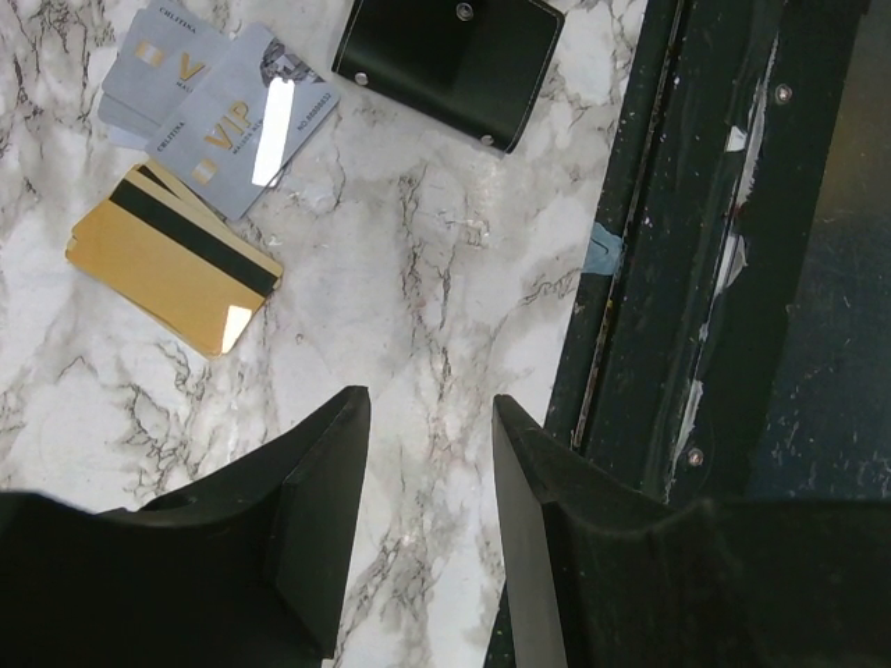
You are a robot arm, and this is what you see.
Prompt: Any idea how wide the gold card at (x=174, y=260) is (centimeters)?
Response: Around 5.4 centimetres.

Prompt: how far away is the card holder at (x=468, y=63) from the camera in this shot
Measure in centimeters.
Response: Around 28.6 centimetres.

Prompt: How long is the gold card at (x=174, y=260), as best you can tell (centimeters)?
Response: Around 8.7 centimetres.

